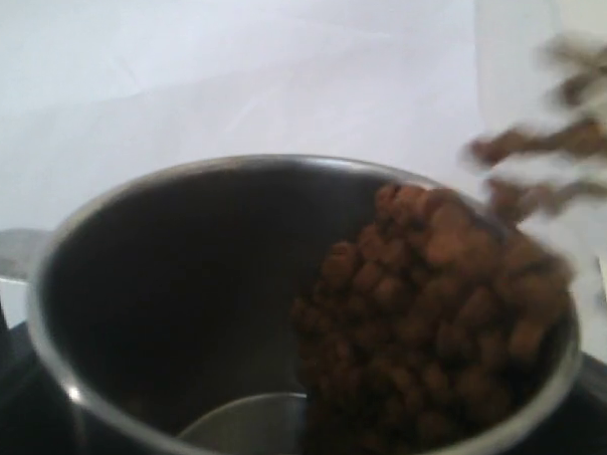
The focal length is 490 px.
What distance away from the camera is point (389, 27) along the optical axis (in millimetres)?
282

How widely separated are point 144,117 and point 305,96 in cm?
8.9

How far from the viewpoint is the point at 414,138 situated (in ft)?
0.985

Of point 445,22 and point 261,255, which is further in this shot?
point 445,22

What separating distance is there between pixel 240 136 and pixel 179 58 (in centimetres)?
5.1

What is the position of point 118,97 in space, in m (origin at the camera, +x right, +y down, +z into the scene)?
(-0.097, -0.068, 0.255)

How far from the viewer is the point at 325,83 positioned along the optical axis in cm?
27.9

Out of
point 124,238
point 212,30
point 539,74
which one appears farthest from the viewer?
point 539,74

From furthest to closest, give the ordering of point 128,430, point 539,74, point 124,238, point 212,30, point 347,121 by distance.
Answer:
1. point 539,74
2. point 347,121
3. point 212,30
4. point 124,238
5. point 128,430

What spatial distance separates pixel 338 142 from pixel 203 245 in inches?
7.28

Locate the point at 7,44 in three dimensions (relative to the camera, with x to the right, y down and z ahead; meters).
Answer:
(-0.144, -0.089, 0.238)

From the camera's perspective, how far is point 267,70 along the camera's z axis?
0.270 metres

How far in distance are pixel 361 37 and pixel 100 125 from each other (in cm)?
15.1

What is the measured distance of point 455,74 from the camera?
0.299 meters

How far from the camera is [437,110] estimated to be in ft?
0.986

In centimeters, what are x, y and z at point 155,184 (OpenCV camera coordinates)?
(-3.2, -0.9, 10.7)

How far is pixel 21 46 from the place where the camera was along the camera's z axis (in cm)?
24.0

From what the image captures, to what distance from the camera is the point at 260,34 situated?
0.265 meters

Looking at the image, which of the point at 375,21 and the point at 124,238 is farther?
the point at 375,21

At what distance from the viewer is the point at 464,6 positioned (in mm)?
292

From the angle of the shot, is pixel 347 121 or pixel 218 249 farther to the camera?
pixel 347 121

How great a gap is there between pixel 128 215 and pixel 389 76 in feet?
0.724

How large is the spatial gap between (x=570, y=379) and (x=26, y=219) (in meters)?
0.262
